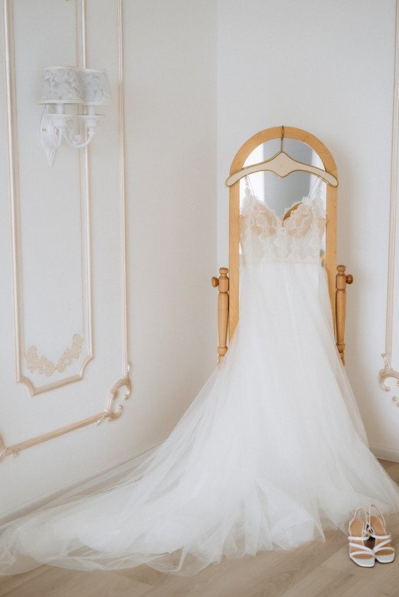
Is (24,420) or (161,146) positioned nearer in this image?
(24,420)

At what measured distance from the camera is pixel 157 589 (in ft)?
8.95

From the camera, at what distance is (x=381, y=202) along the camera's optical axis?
3798 millimetres

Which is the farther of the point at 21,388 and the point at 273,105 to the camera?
the point at 273,105

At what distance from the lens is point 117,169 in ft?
11.6

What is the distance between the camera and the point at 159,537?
9.82 feet

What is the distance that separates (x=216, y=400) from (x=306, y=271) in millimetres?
730

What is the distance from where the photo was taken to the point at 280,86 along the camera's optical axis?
13.2 feet

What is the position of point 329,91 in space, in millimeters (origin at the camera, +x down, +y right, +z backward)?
(-1044, 654, -3868)

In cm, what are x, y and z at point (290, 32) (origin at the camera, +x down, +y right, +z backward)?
(-137, 47, -394)

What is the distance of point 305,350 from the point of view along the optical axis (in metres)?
3.49

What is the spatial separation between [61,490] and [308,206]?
1713 mm

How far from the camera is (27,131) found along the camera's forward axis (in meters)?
3.06

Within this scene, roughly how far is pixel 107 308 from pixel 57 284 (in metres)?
0.37

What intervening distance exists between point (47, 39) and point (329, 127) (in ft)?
4.95

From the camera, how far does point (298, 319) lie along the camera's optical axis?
11.5 ft

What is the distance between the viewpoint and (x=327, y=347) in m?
3.55

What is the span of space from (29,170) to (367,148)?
5.54 feet

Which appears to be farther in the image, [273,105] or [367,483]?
[273,105]

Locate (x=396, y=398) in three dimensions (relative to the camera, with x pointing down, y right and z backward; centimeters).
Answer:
(50, 99, -387)

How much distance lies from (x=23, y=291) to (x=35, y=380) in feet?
1.29
